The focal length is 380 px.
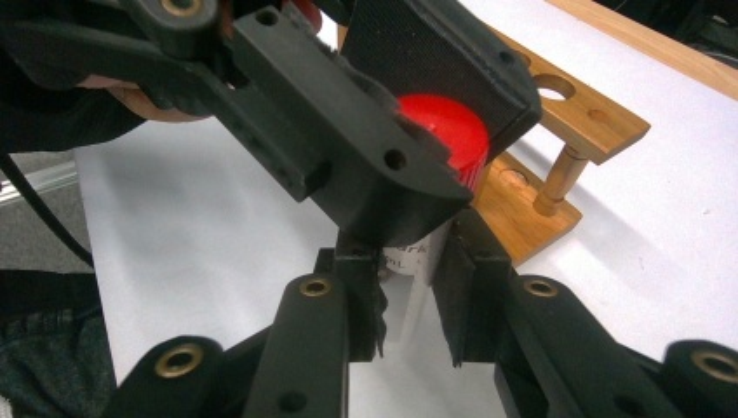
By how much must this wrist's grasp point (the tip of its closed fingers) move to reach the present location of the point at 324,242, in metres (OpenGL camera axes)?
(-0.036, -0.015, -0.123)

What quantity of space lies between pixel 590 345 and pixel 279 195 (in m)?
0.22

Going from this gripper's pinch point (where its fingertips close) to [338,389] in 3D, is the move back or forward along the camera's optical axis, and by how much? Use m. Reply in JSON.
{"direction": "back", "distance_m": 0.055}

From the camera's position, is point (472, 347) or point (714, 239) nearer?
point (472, 347)

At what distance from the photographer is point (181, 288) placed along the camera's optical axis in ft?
0.70

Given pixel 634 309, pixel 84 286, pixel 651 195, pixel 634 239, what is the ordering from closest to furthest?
pixel 634 309 < pixel 634 239 < pixel 651 195 < pixel 84 286

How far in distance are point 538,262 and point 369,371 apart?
121 mm

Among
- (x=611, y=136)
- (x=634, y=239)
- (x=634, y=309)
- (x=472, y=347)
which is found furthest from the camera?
(x=634, y=239)

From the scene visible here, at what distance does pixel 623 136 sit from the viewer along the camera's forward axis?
6.77 inches

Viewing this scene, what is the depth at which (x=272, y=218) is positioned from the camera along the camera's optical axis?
24.6 centimetres

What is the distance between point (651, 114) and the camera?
318 mm

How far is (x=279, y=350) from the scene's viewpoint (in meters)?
0.07

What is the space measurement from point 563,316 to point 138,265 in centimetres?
22.8

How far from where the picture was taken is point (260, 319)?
20.4 centimetres

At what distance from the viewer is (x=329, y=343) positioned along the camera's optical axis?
6.8 centimetres

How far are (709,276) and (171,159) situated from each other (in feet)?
1.19

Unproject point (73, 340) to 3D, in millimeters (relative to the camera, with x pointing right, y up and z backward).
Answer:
(-203, -91, -259)

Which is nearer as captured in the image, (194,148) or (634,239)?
(634,239)

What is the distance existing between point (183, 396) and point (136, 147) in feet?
0.91

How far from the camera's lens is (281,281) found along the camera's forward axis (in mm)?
218

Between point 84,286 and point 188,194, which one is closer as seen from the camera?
point 188,194

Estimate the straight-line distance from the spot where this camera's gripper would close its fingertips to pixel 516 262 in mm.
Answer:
128

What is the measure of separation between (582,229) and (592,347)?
0.21 m

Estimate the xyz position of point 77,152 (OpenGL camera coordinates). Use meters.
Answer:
(-0.215, 0.041, -0.278)

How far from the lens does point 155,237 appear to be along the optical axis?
9.21 inches

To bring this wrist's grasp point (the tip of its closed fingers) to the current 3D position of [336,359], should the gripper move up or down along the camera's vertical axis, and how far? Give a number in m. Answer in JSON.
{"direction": "down", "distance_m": 0.019}

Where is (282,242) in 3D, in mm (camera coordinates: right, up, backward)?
(-53, -21, -234)
